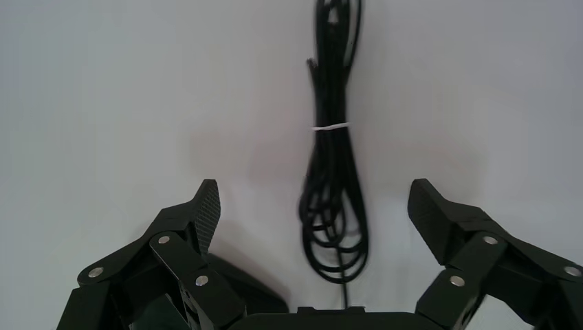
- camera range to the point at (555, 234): 6in
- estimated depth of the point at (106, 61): 8in
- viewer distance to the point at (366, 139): 6in
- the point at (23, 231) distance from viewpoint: 9in
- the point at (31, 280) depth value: 10in
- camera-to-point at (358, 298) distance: 7in
